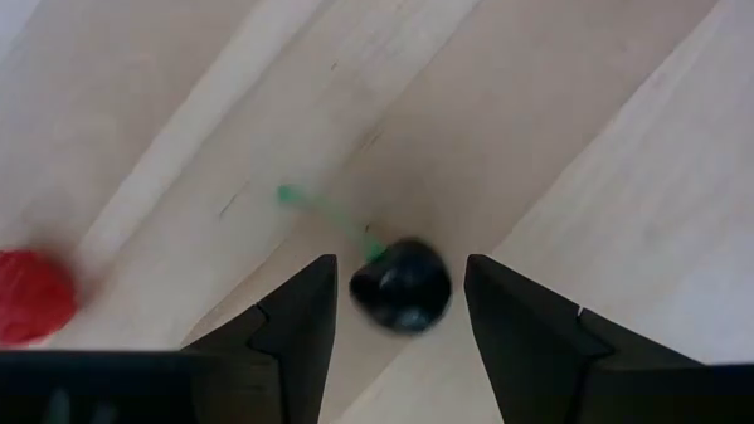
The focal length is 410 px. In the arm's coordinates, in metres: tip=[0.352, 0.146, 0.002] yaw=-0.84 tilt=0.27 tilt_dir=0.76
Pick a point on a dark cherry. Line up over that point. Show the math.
Dark cherry: pixel (403, 286)
Spot straight below the gripper: (392, 274)
Offset right in the picture ≈ 0.001 m
Offset up in the picture ≈ 0.000 m
Picture right, in the arm's axes = (cos(yaw), sin(yaw)) = (cos(-0.84), sin(-0.84)) = (0.667, -0.745)
Picture up, in the arm's axes = (-sin(yaw), cos(yaw)) = (0.745, 0.667)
Move = offset right × picture right + offset up × picture up = 0.001 × (0.667, -0.745) + 0.000 × (0.745, 0.667) = (0.001, -0.001) m
Goal = tip + move = (0.352, 0.146) + (0.001, -0.001) = (0.353, 0.145) m
Distance to move = √(0.001² + (-0.001)²) = 0.001 m
Lined up before moving (within 0.02 m)? 0.001 < 0.02, so yes
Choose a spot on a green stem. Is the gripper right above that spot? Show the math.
Green stem: pixel (324, 212)
Spot straight below the gripper: (392, 274)
Offset right in the picture ≈ -0.019 m
Offset up in the picture ≈ 0.017 m
Picture right, in the arm's axes = (cos(yaw), sin(yaw)) = (cos(-0.84), sin(-0.84)) = (0.667, -0.745)
Picture up, in the arm's axes = (-sin(yaw), cos(yaw)) = (0.745, 0.667)
Move = offset right × picture right + offset up × picture up = -0.019 × (0.667, -0.745) + 0.017 × (0.745, 0.667) = (0.000, 0.025) m
Goal = tip + move = (0.352, 0.146) + (0.000, 0.025) = (0.352, 0.171) m
Distance to move = √(0.000² + 0.025²) = 0.025 m
Lined up (within 0.02 m)? 0.025 ≥ 0.02, so no
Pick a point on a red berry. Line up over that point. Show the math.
Red berry: pixel (22, 296)
Spot straight below the gripper: (392, 274)
Offset right in the picture ≈ -0.095 m
Offset up in the picture ≈ -0.004 m
Picture right, in the arm's axes = (cos(yaw), sin(yaw)) = (cos(-0.84), sin(-0.84)) = (0.667, -0.745)
Picture up, in the arm's axes = (-sin(yaw), cos(yaw)) = (0.745, 0.667)
Move = offset right × picture right + offset up × picture up = -0.095 × (0.667, -0.745) + (-0.004) × (0.745, 0.667) = (-0.066, 0.068) m
Goal = tip + move = (0.352, 0.146) + (-0.066, 0.068) = (0.286, 0.214) m
Distance to move = √((-0.066)² + 0.068²) = 0.095 m
Lined up before moving (within 0.02 m)? 0.095 ≥ 0.02, so no
